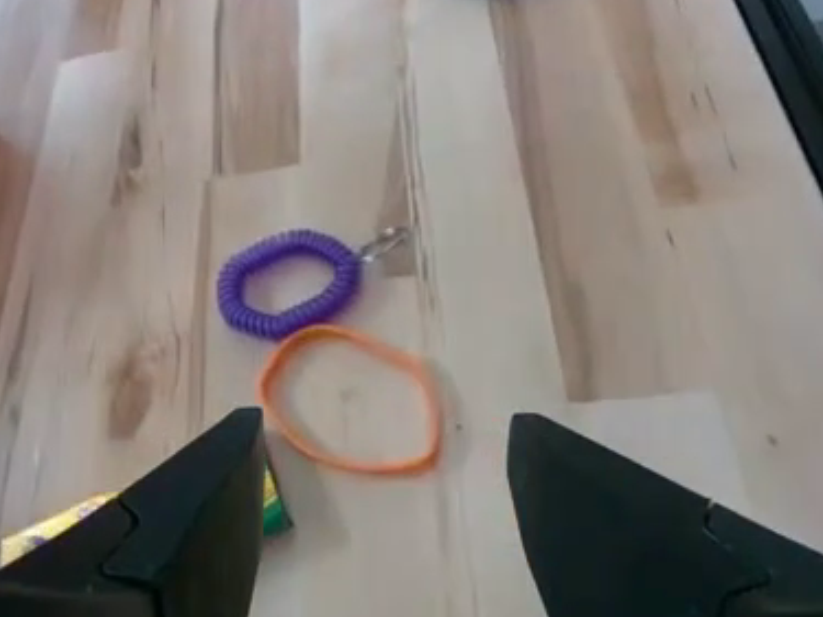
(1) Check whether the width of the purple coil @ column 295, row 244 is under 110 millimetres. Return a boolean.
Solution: true
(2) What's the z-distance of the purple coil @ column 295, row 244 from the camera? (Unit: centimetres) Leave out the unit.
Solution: 27.8
